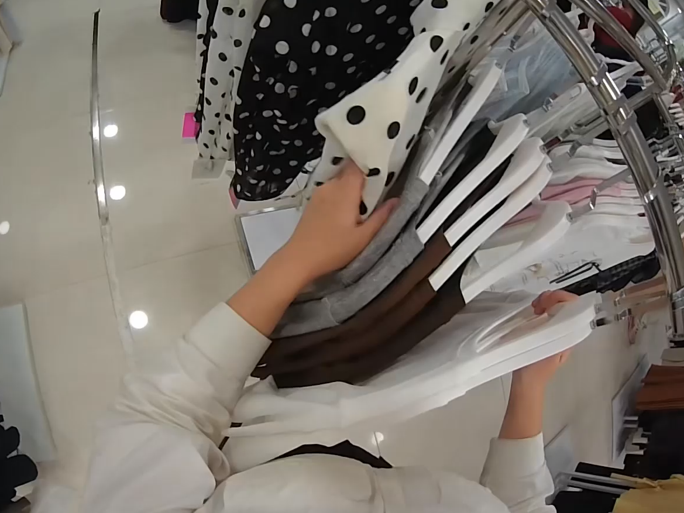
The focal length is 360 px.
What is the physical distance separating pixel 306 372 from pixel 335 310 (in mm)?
85

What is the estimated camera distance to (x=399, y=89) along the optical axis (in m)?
0.244

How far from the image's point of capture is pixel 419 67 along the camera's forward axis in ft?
0.797

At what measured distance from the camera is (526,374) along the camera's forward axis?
323mm

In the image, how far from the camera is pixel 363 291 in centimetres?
28.6

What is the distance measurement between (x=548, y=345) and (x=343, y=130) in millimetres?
225

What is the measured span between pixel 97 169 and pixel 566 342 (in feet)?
5.382

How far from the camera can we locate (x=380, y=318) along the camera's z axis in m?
0.291

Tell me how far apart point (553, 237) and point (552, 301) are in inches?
4.02

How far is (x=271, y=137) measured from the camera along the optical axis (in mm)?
520

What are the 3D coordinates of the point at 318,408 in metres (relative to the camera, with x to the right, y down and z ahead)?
(-0.014, 0.101, 0.225)

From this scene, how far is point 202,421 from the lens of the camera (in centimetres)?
29.5

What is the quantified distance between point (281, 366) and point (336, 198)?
19.3cm

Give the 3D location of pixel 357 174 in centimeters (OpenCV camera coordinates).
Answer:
(1.4, -6.9, 29.8)

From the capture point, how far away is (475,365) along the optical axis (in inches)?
9.14

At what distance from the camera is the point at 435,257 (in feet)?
0.953

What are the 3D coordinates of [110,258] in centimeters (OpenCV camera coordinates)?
(-89.0, -0.7, 118.5)
